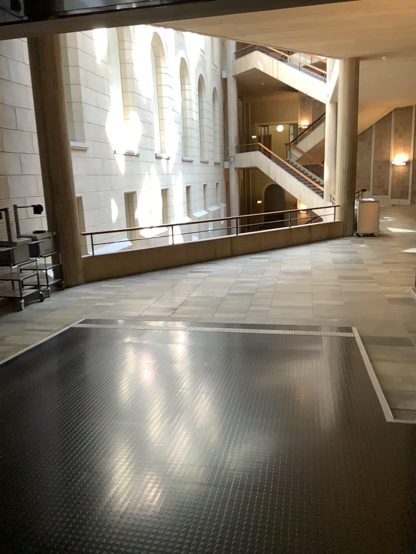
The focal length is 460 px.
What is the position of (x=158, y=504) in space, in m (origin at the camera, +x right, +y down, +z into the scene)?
(-0.25, 1.20, 2.36)

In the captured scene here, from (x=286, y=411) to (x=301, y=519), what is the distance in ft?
3.83

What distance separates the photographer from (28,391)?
374 centimetres

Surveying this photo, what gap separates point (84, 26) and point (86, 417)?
112 inches

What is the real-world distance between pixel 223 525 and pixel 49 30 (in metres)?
3.34

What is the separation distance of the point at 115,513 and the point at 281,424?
132 centimetres

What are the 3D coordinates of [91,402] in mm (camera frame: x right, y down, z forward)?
(-894, 1015, 3543)

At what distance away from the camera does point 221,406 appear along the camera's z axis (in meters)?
3.48

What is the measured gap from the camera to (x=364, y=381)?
12.9 ft

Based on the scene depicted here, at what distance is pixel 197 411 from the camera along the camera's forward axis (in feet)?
11.2

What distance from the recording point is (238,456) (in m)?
2.79

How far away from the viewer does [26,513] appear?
231 centimetres

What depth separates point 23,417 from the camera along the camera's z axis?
11.0ft

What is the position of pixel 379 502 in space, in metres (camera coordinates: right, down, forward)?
(0.88, 1.18, 2.35)

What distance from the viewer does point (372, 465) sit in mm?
2658

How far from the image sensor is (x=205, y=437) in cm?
304
